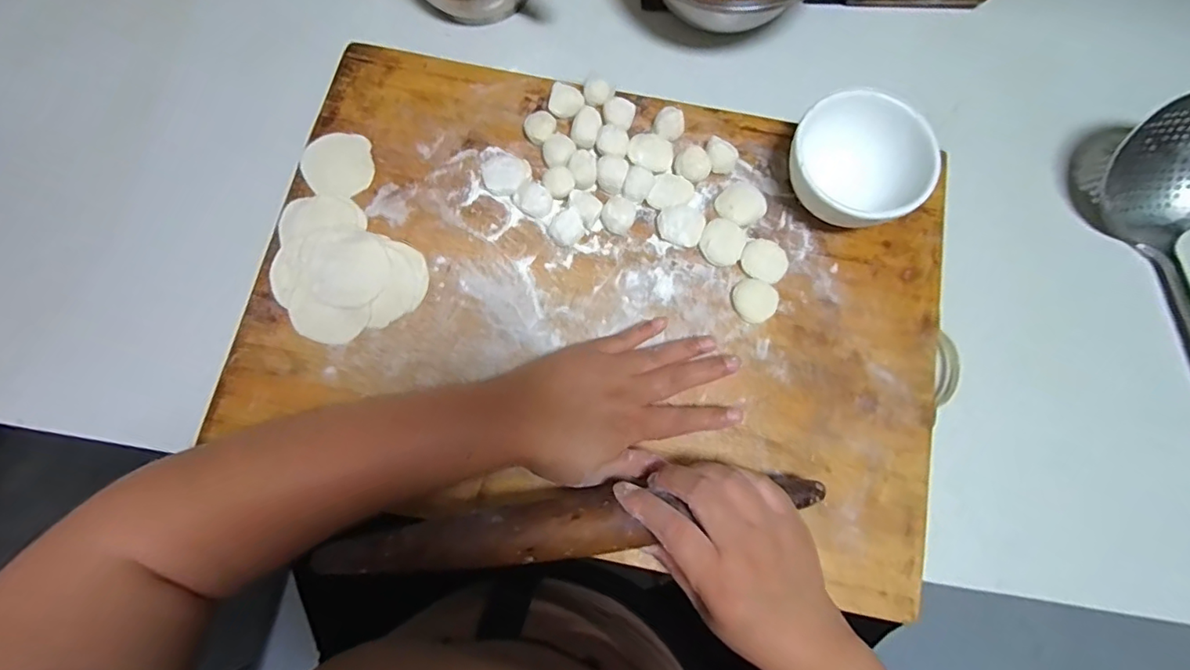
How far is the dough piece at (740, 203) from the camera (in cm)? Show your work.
Edge pixels: (725, 187), (760, 219)
Physical size ≈ 3.6 cm
Size in pixels = √((760 - 725)² + (219 - 187)²) = 47 px
Focal length ≈ 540 px
Distance from the camera = focal length · physical size / size in pixels = 540 · 3.6 / 47 = 41.4 cm
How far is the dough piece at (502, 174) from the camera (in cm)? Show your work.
Edge pixels: (480, 173), (530, 173)
Physical size ≈ 3.9 cm
Size in pixels = 530 - 480 = 50 px
Distance from the camera = focal length · physical size / size in pixels = 540 · 3.9 / 50 = 42.1 cm
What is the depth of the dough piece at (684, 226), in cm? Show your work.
Edge pixels: (655, 224), (705, 224)
Physical size ≈ 3.7 cm
Size in pixels = 705 - 655 = 50 px
Distance from the camera = focal length · physical size / size in pixels = 540 · 3.7 / 50 = 40.0 cm
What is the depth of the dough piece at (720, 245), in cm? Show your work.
Edge pixels: (731, 221), (713, 265)
Physical size ≈ 3.6 cm
Size in pixels = √((731 - 713)² + (265 - 221)²) = 48 px
Distance from the camera = focal length · physical size / size in pixels = 540 · 3.6 / 48 = 40.5 cm
